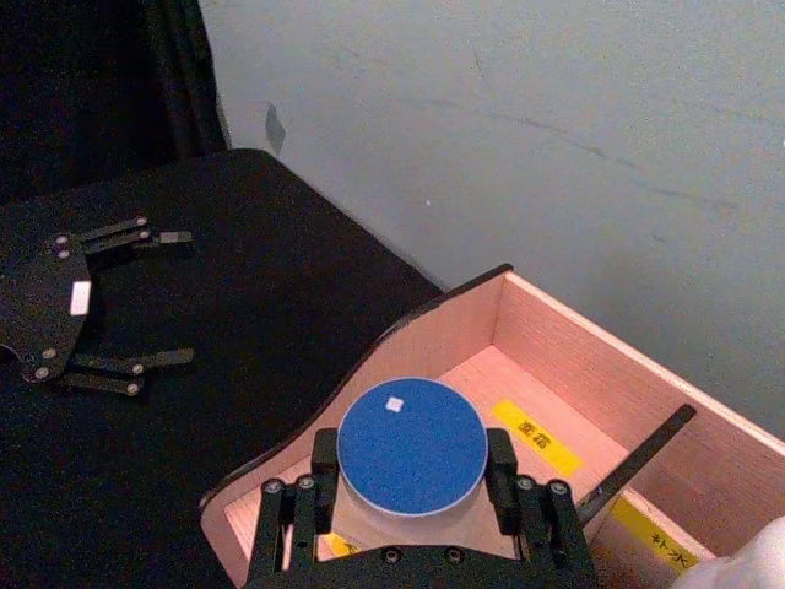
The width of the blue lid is 5 cm.
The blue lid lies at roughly 15 cm from the camera.
